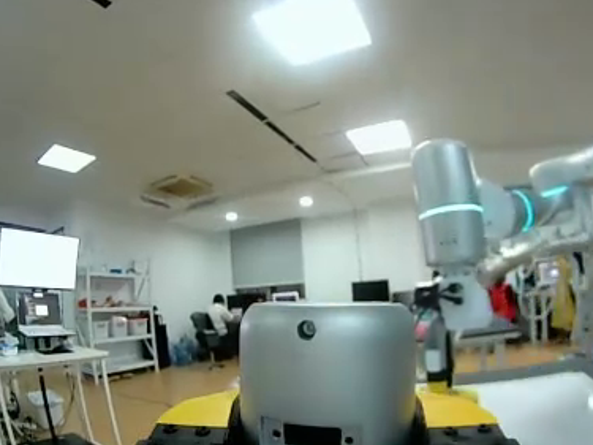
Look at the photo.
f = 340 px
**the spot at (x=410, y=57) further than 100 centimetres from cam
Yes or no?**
yes

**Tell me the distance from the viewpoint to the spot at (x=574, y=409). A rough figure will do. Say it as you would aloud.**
thirty-five centimetres

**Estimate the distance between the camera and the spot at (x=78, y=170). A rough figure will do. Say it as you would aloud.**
three hundred forty-nine centimetres

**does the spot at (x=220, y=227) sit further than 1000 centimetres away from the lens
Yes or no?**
no

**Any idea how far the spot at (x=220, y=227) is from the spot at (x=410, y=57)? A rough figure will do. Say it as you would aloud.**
four hundred fifty-seven centimetres

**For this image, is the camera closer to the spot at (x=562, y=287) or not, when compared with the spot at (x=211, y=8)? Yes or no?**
no

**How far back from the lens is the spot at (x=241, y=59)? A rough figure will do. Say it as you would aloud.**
two hundred twenty centimetres

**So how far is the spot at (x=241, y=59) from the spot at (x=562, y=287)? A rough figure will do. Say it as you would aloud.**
four hundred thirty-nine centimetres

